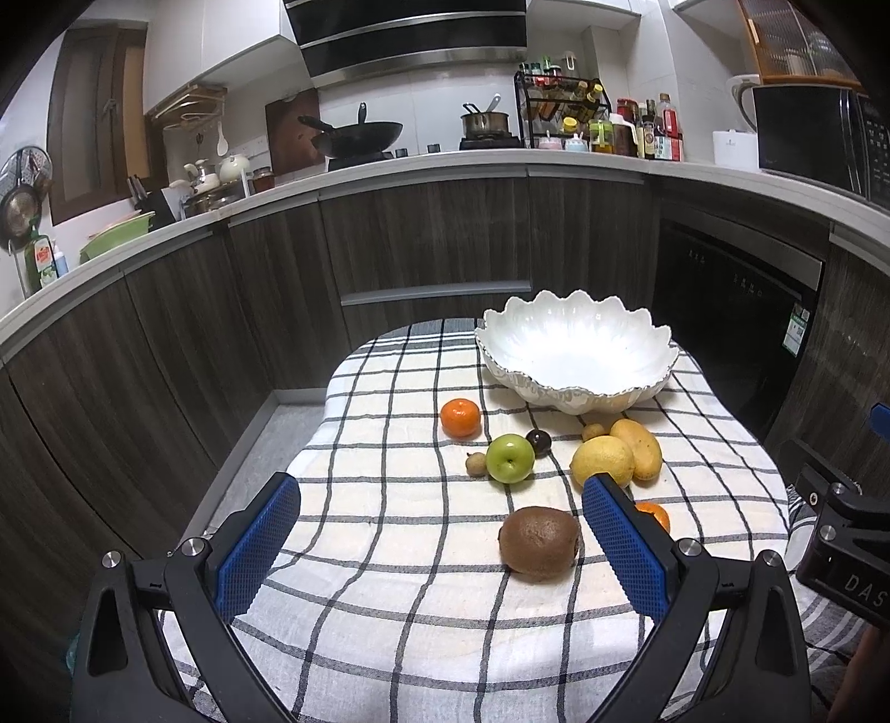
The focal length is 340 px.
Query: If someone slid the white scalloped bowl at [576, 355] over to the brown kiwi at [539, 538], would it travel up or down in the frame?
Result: down
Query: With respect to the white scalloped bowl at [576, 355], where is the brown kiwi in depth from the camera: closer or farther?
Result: closer
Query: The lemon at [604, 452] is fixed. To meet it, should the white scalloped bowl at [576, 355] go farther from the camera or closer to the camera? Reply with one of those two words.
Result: closer
